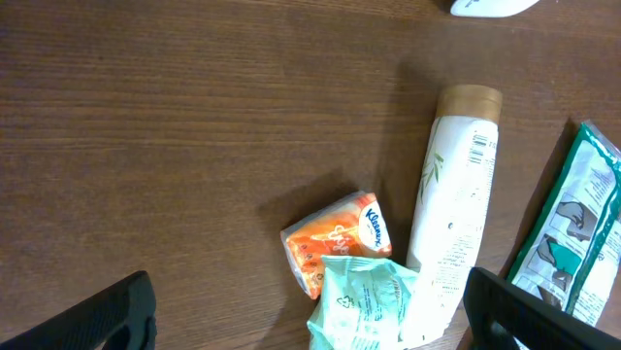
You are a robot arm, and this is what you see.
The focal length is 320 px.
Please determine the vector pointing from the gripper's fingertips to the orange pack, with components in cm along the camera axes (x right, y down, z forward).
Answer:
(2.4, 0.5, 13.0)
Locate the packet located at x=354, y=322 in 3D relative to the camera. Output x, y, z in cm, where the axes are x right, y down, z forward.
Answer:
(2.9, 9.9, 21.3)
